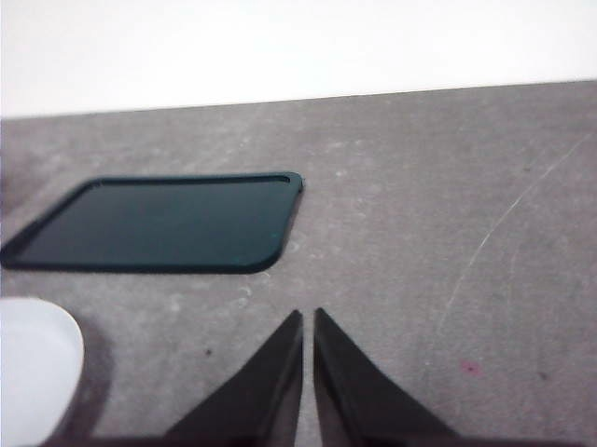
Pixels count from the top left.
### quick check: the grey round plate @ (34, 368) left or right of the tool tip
Left

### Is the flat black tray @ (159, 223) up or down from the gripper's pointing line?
Down

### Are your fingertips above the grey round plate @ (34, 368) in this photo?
Yes

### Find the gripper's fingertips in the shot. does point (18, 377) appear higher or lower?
Lower

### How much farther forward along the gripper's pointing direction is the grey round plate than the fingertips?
~4.5 inches

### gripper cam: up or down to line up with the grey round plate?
Down

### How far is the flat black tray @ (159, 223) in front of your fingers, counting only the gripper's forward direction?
~10.7 inches

